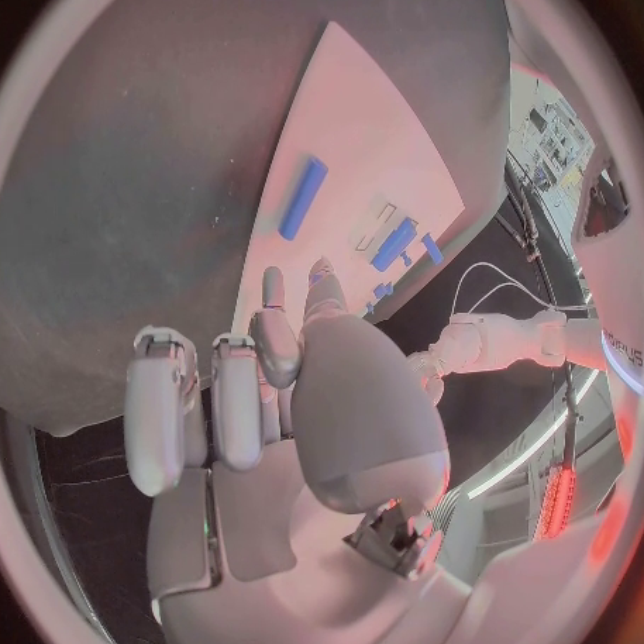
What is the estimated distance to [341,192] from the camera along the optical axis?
144mm

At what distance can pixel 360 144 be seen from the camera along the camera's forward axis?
4.49 inches

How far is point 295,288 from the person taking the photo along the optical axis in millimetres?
223

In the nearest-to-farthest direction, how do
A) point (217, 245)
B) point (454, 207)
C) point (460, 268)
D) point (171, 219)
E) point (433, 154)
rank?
point (171, 219) < point (217, 245) < point (433, 154) < point (454, 207) < point (460, 268)

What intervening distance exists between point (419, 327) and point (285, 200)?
85.6cm

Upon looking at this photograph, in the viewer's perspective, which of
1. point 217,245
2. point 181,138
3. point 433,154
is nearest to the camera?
point 181,138

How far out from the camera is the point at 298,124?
85mm

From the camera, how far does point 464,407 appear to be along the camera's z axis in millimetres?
743

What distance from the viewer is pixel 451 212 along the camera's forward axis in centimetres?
28.0

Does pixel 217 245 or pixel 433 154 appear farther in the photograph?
pixel 433 154

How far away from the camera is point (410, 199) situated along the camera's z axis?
19.5 centimetres

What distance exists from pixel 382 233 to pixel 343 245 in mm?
46

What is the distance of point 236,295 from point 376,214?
6.08 inches

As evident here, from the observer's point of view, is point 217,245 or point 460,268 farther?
point 460,268

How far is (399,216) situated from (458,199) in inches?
7.47

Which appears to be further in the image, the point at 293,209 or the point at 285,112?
the point at 293,209

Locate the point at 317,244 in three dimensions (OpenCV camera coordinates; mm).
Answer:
(-4, -61, 182)

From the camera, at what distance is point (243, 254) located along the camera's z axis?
145 mm

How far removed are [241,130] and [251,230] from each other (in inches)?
2.49

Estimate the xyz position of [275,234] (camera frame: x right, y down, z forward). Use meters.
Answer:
(-0.037, -0.056, 0.144)

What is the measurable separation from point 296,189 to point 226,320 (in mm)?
146

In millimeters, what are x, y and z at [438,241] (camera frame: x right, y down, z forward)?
(269, -146, 376)

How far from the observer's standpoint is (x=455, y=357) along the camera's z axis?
0.362 meters
